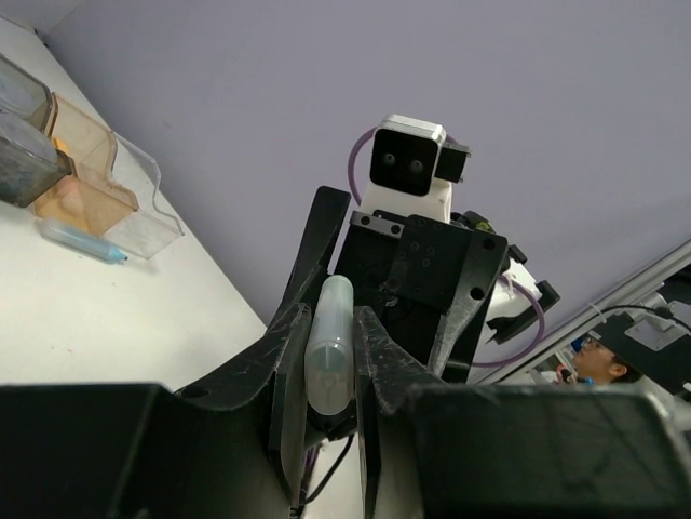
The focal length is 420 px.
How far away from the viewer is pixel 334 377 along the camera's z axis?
11.0 centimetres

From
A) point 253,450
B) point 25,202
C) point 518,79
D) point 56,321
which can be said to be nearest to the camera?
point 253,450

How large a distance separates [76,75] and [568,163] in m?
0.918

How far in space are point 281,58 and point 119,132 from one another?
1.102 ft

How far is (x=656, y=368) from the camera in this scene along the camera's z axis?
2.381 ft

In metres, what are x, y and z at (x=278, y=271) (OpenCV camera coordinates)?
(-0.138, 0.012, 0.827)

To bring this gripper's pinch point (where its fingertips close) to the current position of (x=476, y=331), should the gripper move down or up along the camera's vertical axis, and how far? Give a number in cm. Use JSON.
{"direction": "down", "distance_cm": 2.1}

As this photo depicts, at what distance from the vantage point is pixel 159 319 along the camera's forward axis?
0.510 meters

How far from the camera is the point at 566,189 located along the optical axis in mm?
761

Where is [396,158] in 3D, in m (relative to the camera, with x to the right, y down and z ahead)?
(0.031, -0.068, 0.269)

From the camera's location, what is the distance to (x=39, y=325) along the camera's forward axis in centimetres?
35.6

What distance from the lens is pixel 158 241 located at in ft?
1.799

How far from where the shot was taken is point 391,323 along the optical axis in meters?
0.264

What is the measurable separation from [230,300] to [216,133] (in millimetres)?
315

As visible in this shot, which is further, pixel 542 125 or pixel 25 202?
pixel 542 125

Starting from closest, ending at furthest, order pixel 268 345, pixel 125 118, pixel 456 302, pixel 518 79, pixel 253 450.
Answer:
1. pixel 253 450
2. pixel 268 345
3. pixel 456 302
4. pixel 518 79
5. pixel 125 118

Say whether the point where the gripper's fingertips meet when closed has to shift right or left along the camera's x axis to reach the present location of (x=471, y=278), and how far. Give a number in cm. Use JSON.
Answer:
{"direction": "right", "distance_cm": 7.3}

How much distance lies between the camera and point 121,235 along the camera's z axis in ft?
1.672

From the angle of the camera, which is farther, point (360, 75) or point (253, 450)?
point (360, 75)

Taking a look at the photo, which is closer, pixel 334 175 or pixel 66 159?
pixel 66 159

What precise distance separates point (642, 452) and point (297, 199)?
0.789m

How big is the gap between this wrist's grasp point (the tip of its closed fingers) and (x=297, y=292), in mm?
64

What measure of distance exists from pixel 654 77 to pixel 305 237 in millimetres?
789

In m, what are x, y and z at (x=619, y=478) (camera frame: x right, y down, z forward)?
(0.020, 0.015, 0.030)

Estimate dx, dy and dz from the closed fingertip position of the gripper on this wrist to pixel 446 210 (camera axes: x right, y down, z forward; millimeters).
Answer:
(70, -53, 128)

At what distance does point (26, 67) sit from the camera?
2.012 feet

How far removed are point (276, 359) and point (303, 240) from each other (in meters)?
0.153
